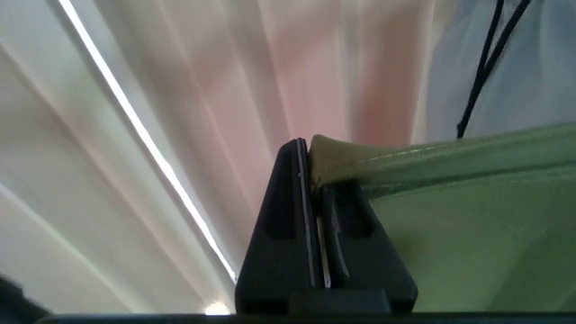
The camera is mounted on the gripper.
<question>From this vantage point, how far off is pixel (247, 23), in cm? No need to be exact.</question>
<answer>48 centimeters</answer>
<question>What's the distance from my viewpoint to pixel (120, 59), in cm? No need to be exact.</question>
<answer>43 centimeters</answer>
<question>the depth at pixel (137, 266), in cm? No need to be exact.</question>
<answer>70 centimeters</answer>
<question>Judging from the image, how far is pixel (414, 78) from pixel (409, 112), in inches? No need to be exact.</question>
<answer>3 inches</answer>
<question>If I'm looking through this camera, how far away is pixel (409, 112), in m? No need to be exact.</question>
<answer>0.70 meters</answer>
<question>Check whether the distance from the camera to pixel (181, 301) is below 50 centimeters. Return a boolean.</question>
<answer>False</answer>
